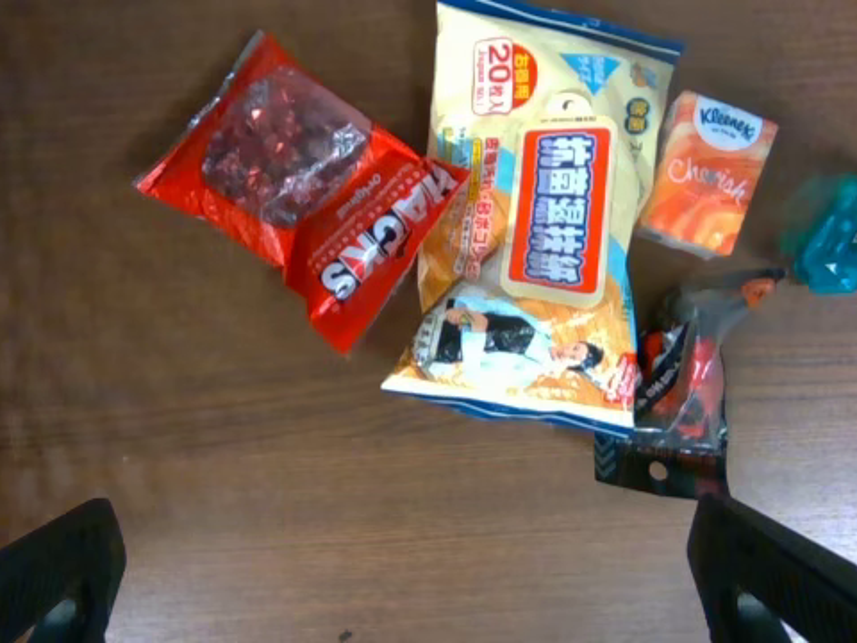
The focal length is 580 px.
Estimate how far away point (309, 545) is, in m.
0.337
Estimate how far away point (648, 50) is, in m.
0.319
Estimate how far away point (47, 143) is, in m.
0.339
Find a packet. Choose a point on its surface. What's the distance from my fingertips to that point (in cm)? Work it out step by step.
Where the fingertips would meet: at (404, 528), depth ≈ 9.5 cm
Packet: at (284, 168), depth ≈ 30.2 cm
Forward = object depth − fingertip depth = 30.2 − 9.5 = 20.7 cm
Right of the fingertips ≈ -6.4 cm
Down from the fingertips ≈ -11.4 cm
Total distance = √(forward² + right² + down²) = √(20.7² + (-6.4)² + (-11.4)²) = 24.5 cm
